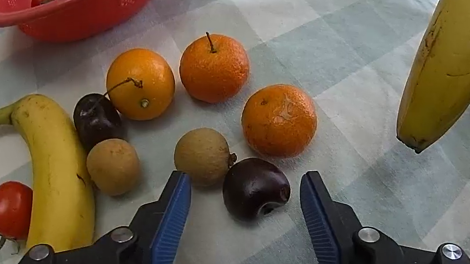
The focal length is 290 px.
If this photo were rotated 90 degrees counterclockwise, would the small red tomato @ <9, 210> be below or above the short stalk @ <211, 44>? Below.
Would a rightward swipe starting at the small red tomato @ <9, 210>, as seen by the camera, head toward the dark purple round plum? Yes.
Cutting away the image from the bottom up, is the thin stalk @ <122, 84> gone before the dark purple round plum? No.
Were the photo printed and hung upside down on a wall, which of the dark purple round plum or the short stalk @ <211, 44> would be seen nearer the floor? The short stalk.
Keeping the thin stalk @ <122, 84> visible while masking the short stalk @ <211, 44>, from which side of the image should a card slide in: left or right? Right.
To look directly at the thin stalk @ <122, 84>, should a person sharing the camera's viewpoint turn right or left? Left.
